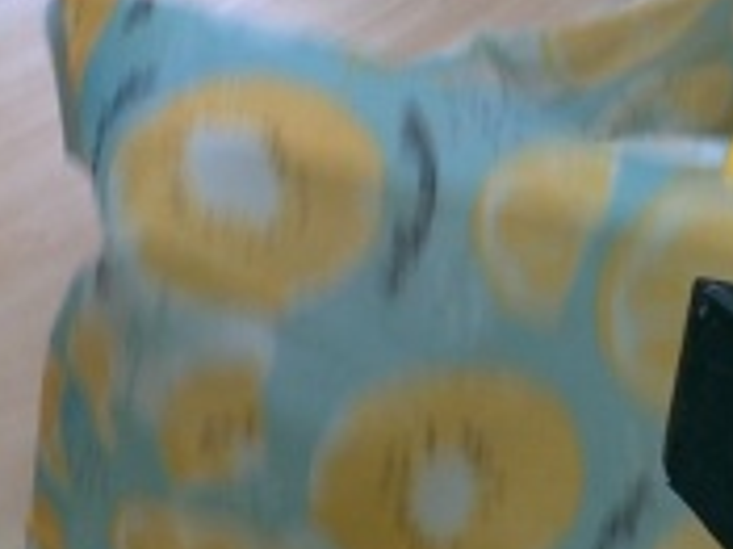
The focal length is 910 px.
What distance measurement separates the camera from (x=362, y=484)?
0.687ft

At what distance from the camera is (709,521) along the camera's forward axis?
9.9 cm

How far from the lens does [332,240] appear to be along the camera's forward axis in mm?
192

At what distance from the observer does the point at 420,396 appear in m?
0.204

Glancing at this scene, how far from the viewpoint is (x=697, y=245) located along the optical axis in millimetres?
201

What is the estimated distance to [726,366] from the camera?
0.095m
